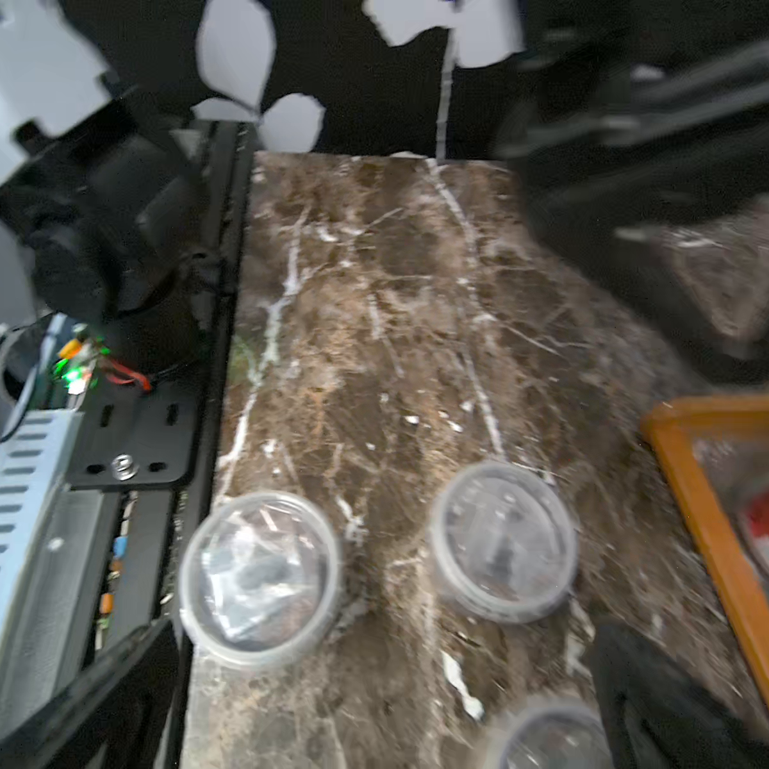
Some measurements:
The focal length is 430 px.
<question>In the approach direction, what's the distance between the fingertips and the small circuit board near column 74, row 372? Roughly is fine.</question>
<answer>21 cm</answer>
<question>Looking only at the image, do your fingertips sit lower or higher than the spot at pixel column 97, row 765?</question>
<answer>higher</answer>
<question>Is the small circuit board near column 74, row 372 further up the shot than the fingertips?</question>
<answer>yes</answer>
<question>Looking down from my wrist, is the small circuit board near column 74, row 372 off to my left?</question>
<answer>yes</answer>
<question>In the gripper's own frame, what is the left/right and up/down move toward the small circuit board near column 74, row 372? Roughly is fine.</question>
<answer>21 cm to the left, 3 cm down</answer>
